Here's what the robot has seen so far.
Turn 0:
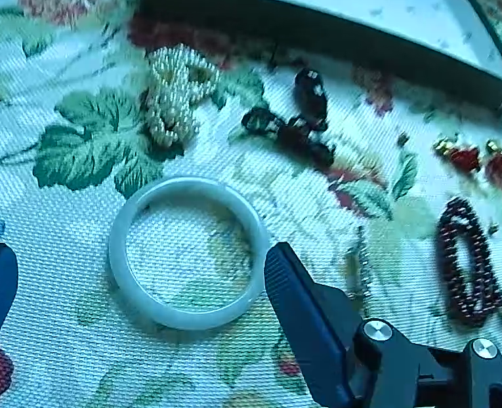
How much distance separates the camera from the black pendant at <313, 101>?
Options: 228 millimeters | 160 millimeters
228 millimeters

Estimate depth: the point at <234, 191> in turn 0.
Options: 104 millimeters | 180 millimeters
180 millimeters

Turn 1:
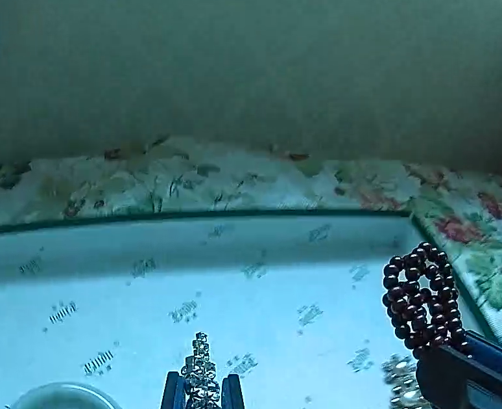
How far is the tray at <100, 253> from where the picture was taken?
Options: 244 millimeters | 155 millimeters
244 millimeters

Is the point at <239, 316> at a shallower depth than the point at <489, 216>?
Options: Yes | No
Yes

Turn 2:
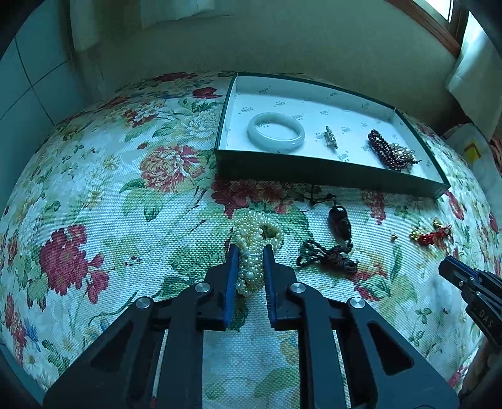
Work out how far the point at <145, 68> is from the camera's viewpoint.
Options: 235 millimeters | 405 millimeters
405 millimeters

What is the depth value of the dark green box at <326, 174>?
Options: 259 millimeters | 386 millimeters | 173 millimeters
173 millimeters

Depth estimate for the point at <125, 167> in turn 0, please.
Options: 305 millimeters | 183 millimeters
183 millimeters

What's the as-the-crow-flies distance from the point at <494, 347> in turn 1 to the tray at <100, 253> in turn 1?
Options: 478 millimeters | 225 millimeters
225 millimeters

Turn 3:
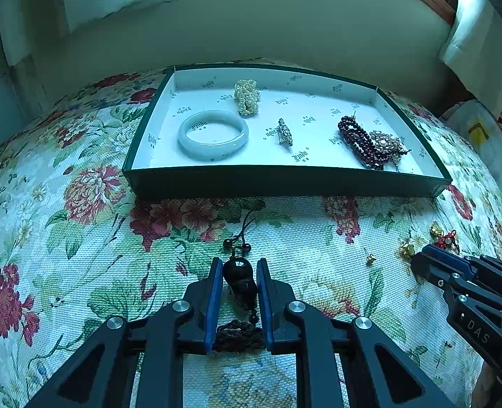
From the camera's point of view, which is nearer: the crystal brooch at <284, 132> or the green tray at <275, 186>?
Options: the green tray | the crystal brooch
the green tray

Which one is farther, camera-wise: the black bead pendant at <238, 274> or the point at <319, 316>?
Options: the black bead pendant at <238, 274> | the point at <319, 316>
the black bead pendant at <238, 274>

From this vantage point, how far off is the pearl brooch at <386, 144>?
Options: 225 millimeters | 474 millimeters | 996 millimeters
225 millimeters

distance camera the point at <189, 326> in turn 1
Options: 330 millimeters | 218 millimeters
218 millimeters

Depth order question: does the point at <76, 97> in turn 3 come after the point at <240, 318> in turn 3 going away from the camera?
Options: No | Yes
Yes

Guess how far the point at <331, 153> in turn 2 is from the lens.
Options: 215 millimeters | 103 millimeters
215 millimeters

